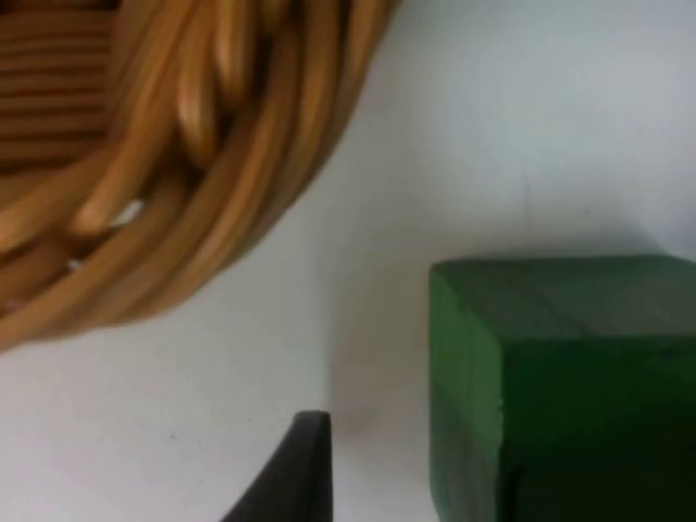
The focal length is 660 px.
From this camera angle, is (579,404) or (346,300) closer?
(579,404)

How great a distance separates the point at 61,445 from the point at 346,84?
0.335 feet

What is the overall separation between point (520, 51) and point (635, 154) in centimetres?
3.0

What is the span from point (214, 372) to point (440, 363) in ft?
0.14

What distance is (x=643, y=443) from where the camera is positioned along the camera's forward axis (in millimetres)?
85

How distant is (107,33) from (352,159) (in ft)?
0.15

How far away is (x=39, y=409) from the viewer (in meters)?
0.13

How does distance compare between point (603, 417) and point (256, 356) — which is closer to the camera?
point (603, 417)

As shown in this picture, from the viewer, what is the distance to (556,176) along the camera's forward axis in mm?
127

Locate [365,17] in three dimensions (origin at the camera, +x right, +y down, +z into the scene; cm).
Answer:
(0.1, -2.3, 6.0)

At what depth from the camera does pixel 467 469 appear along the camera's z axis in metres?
0.10

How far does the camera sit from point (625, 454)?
0.09 metres

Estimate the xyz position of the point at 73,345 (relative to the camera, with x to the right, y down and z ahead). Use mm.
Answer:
(-53, 14, 127)

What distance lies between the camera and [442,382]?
0.12 meters

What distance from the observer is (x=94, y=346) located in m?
0.13

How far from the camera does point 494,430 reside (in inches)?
3.43

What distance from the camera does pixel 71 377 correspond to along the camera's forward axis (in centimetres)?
12.8

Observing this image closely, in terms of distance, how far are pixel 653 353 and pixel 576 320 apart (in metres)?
0.01

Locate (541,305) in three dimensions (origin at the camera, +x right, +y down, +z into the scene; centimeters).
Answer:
(2.8, 0.5, 9.9)

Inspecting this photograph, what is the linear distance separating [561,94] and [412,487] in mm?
82

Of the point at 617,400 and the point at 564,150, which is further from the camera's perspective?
the point at 564,150
